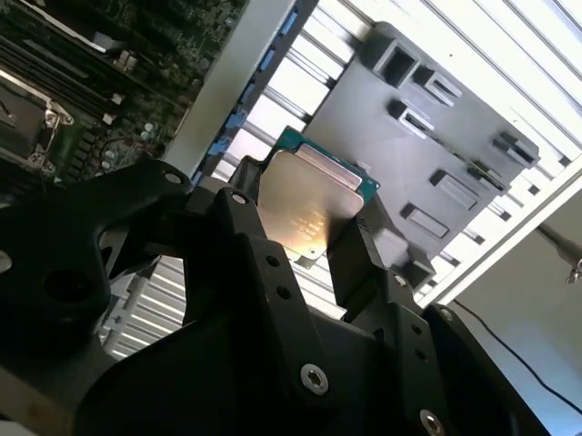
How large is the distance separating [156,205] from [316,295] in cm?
38.9

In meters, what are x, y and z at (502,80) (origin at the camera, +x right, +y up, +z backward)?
(0.204, 0.132, -0.343)

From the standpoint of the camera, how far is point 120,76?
30.8cm

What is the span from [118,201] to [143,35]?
26.8 cm

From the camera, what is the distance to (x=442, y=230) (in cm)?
40.3

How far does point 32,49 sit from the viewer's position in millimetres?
297

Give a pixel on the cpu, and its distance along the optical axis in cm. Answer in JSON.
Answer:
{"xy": [309, 203], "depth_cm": 13.8}

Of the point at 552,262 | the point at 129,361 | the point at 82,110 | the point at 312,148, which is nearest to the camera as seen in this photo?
the point at 129,361

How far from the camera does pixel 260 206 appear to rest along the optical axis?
143 mm

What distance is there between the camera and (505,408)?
84 millimetres

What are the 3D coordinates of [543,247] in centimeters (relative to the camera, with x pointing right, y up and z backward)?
(44.8, -5.3, -63.1)

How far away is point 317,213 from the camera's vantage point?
0.139m

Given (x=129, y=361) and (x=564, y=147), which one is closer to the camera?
(x=129, y=361)

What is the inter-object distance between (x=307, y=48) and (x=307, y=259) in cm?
23.8

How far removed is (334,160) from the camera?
0.137m

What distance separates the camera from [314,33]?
12.48 inches

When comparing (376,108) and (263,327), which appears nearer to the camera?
(263,327)
